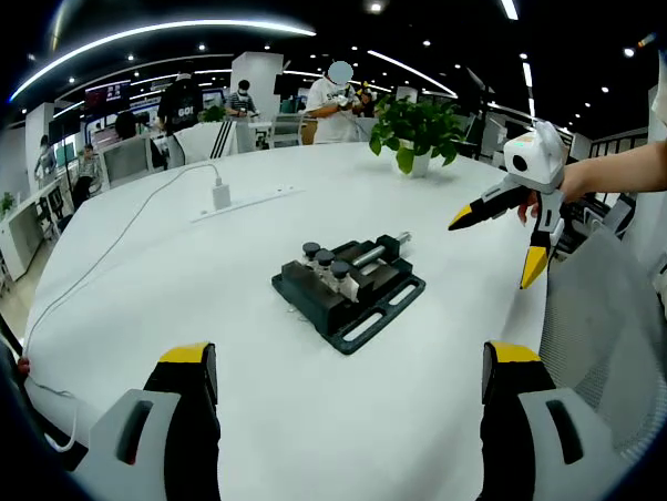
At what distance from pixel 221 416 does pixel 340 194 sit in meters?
0.52

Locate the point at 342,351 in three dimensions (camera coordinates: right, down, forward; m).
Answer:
(0.008, 0.095, 0.206)

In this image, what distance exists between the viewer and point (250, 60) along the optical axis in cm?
362.5

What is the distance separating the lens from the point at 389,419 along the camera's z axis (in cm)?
15.1

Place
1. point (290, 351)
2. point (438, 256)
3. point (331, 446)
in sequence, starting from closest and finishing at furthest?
point (331, 446) → point (290, 351) → point (438, 256)

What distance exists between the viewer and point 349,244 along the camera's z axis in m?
0.35

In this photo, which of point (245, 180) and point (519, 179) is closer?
point (519, 179)

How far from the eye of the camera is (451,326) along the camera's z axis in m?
0.24

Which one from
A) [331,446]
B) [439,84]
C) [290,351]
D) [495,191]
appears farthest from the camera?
[439,84]

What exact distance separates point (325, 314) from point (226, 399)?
12.1cm

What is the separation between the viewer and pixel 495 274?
1.058 feet

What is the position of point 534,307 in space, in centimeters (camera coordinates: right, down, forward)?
(30.6, 9.0, 25.3)

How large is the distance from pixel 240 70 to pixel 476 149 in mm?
4882

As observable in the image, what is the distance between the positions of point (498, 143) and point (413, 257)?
5.11 meters

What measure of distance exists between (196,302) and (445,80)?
6.22 metres

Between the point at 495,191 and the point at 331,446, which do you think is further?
the point at 495,191

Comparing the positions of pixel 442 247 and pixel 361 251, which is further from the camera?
pixel 442 247

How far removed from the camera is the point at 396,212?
1.637ft

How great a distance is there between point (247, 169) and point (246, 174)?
0.07m

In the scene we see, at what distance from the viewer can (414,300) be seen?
273 mm

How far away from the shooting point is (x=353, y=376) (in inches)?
7.41

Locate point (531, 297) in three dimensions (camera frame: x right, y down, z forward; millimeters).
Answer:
(315, 78, 272)

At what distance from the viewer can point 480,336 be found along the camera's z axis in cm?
22.2
